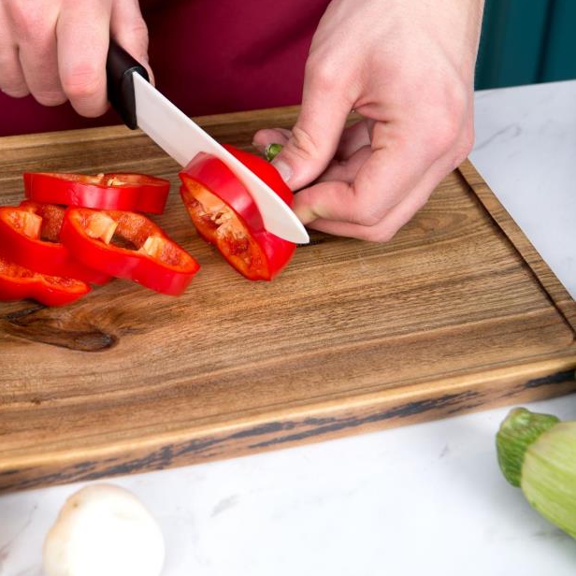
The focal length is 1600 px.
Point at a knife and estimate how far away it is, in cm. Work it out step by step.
Pixel: (187, 138)
Edges: (105, 65), (309, 241)
Apparent span = sqrt((309 - 105)^2 + (241 - 65)^2) = 269 px
Actual span: about 12.0 cm
Distance from the camera = focal length * actual span / apparent span = 1600 * 12.0 / 269 = 71.4 cm
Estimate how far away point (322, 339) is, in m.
0.71
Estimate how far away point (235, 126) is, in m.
0.83
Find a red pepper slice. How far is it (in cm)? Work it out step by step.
Pixel: (99, 190)
Edges: (26, 186), (168, 194)
Apparent span = sqrt((168 - 26)^2 + (194 - 186)^2) = 142 px
Actual span: about 6.5 cm
Distance from the camera = focal length * actual span / apparent span = 1600 * 6.5 / 142 = 73.2 cm
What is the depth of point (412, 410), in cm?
68.7
